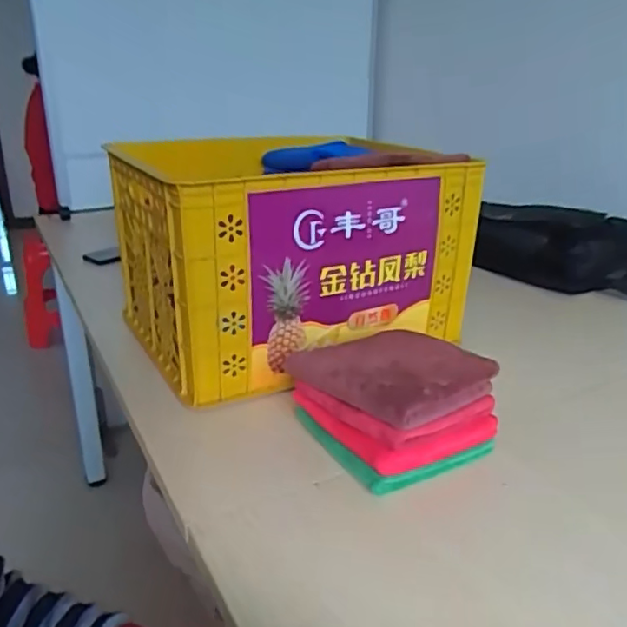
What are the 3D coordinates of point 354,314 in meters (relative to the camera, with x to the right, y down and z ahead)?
(0.058, 0.002, 0.830)

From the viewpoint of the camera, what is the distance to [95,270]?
1.999 m

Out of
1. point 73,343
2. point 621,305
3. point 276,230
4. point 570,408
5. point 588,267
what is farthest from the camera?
point 73,343

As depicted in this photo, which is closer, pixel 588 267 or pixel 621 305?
pixel 621 305

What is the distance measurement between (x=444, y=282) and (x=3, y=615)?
0.731 metres

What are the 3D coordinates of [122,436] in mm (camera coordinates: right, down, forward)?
(-729, 470, 2254)

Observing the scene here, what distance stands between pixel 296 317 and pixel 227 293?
0.103 metres

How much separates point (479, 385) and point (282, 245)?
291mm

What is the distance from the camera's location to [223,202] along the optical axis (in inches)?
27.34

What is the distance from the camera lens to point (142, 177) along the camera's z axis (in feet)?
2.604

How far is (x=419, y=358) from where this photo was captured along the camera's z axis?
69.0 centimetres

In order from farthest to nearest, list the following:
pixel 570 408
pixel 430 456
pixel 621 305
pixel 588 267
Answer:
pixel 588 267
pixel 621 305
pixel 570 408
pixel 430 456

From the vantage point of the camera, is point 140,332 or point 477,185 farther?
point 140,332

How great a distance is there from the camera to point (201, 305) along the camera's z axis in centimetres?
72.1

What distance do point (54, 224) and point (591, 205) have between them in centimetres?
172.3

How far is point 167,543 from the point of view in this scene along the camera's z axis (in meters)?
1.364

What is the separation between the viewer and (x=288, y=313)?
30.53 inches

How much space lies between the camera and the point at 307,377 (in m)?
0.674

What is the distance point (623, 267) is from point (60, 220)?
1.755 meters

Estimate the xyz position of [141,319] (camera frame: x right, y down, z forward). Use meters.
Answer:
(-0.298, 0.010, 1.020)

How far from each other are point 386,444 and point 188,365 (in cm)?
29.9

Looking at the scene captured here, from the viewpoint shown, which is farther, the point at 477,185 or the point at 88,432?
the point at 88,432

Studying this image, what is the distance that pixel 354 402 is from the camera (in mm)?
619
